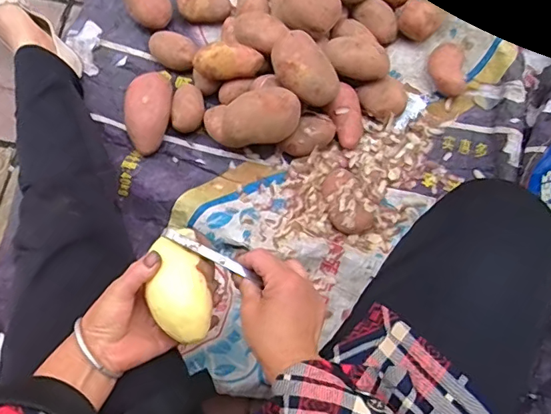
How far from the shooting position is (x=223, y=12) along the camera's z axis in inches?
34.25

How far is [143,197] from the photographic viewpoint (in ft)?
2.668

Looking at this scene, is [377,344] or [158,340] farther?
[158,340]

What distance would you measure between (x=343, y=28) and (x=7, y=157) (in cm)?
63.5

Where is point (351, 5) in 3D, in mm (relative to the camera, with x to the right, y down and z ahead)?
(133, -355, 853)

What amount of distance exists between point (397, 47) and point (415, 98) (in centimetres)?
11.2

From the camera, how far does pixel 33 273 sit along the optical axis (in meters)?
0.531

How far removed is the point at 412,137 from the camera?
83.1cm

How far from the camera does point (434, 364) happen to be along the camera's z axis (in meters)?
0.409

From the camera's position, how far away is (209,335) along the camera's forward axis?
2.462 feet

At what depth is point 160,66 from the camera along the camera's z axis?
88.4cm

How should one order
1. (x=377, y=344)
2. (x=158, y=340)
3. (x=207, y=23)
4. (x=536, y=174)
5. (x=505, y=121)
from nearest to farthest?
(x=377, y=344) → (x=158, y=340) → (x=536, y=174) → (x=505, y=121) → (x=207, y=23)

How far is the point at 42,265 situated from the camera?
53.2cm

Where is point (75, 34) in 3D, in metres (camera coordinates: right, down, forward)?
(-0.367, -0.315, 0.885)

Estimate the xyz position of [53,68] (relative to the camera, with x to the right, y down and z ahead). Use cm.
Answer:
(-35.9, -22.4, 78.4)

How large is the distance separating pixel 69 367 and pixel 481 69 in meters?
0.776

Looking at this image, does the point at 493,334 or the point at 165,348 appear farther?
the point at 165,348

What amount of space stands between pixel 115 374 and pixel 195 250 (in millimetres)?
139

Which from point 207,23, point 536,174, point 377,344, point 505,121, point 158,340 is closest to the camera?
point 377,344

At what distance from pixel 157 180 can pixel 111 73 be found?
232 mm

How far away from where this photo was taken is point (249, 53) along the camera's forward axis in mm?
791

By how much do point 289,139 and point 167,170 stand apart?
21.4 centimetres

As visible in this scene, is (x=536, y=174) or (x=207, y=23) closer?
(x=536, y=174)
